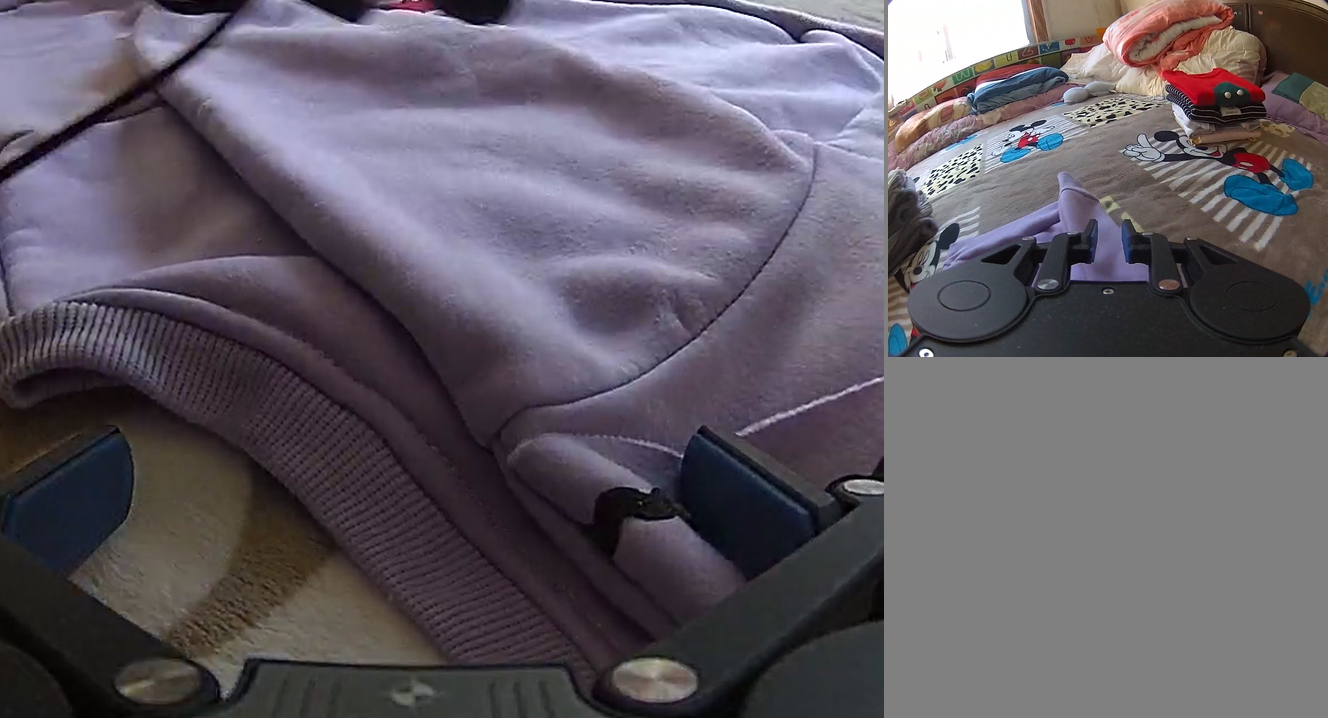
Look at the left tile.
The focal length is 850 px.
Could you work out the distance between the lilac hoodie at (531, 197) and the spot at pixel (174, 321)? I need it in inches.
The straight-line distance between the lilac hoodie at (531, 197) and the spot at pixel (174, 321) is 3.4 inches.
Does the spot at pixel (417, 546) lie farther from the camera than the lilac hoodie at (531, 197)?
nope
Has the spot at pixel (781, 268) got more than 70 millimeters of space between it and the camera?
yep
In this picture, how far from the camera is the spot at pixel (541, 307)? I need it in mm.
Along the camera's viewing axis, the spot at pixel (541, 307) is 158 millimeters out.
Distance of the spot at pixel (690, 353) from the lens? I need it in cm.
The camera sees the spot at pixel (690, 353) at a depth of 15.0 centimeters.
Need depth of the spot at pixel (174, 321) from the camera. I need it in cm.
From where the picture was taken, the spot at pixel (174, 321) is about 15.8 centimeters away.
